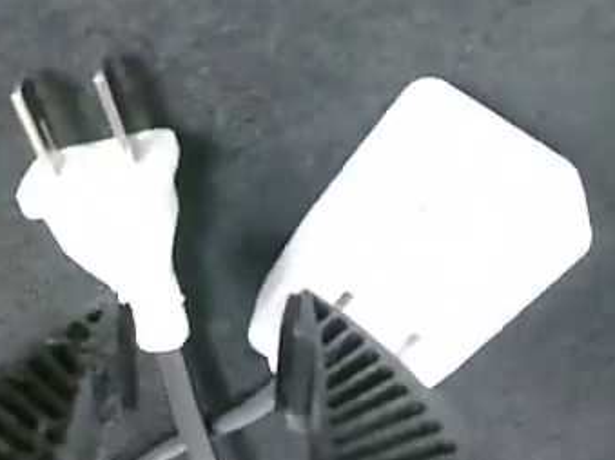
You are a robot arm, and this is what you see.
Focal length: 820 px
### What depth would a depth sensor at the camera report for the white two-prong plug @ column 107, row 200? Roughly is fine.
12 cm, roughly.

### What's the z-distance of the white outlet socket block @ column 430, row 227 from the camera? Roughly is fine.
It's roughly 14 cm from the lens.

### Find the distance between the surface at column 162, row 147 and the camera. Roughly is fine.
13 cm from the camera.

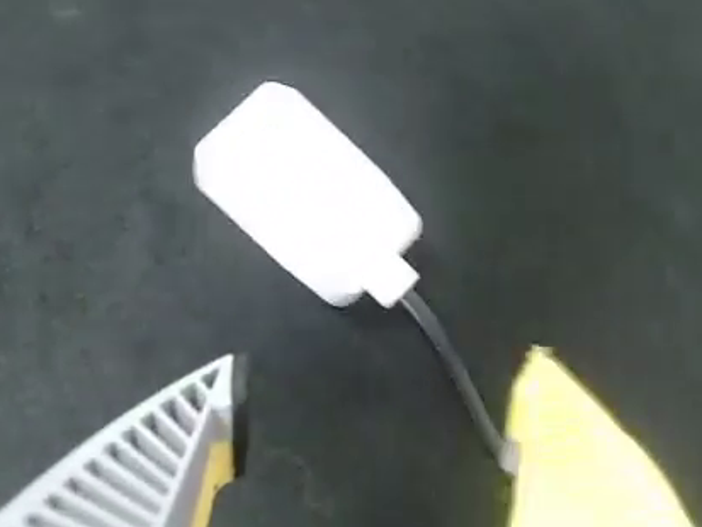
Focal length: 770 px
### What depth would a depth sensor at the camera report for the white outlet socket @ column 308, row 218? Roughly is fine.
18 cm, roughly.

### What's the z-distance of the surface at column 582, row 2 from the camera? Roughly is fine.
It's roughly 24 cm from the lens.

### Find the distance between the surface at column 682, row 373 and the camera. Roughly is fine.
21 cm from the camera.

